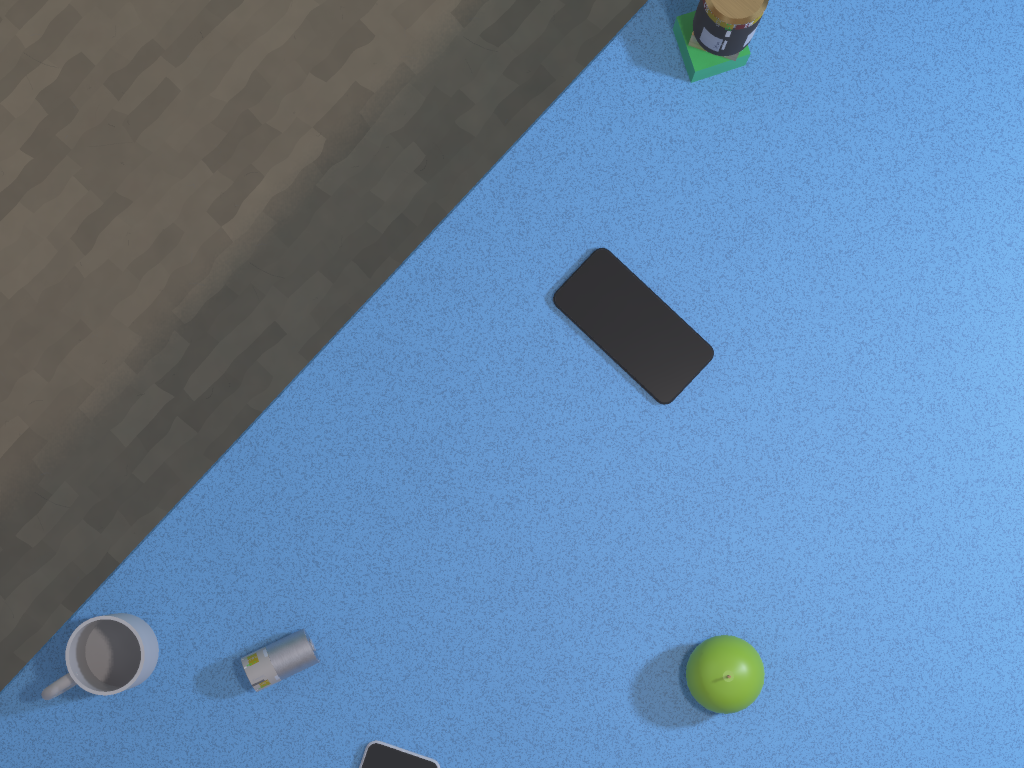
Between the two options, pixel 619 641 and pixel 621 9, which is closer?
pixel 619 641

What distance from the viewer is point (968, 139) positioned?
216.9 centimetres

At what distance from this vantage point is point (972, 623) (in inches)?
84.24

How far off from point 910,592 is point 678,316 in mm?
320

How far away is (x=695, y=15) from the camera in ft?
6.701

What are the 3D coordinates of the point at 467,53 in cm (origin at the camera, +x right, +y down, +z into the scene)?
(-5.2, -38.8, 283.6)

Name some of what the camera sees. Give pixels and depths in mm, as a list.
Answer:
- phone (633,326): 2149 mm
- battery (280,660): 2105 mm

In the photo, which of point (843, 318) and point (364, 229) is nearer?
point (843, 318)

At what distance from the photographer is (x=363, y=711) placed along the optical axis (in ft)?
7.005

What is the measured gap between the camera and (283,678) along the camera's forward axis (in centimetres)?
211.5

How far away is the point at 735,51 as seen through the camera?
205.7 cm

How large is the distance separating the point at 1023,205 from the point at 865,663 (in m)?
0.433

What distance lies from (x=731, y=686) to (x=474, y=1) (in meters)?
1.070

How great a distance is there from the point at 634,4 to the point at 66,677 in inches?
45.93

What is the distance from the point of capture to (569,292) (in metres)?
2.151

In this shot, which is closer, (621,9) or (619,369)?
(619,369)

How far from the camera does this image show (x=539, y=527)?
2146 mm

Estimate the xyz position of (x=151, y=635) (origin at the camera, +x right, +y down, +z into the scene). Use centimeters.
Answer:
(-31.6, 22.1, 211.8)
